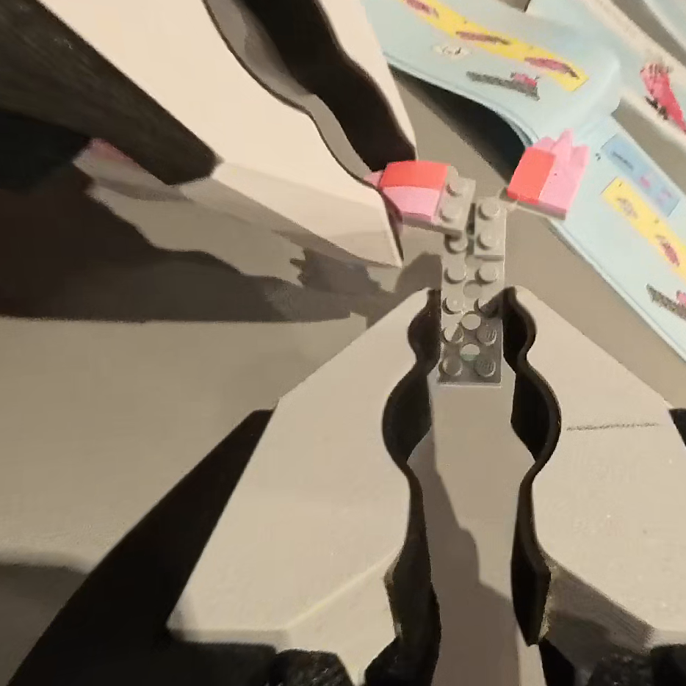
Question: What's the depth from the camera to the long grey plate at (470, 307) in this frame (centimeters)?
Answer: 14.3 cm

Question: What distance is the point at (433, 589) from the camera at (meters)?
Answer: 0.155 m

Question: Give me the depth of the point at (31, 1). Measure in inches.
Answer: 3.6 in

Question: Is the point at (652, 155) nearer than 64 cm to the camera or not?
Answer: yes

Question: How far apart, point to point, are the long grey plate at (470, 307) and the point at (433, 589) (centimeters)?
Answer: 7.6 cm

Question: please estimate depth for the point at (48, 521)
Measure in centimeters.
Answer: 14.1 cm

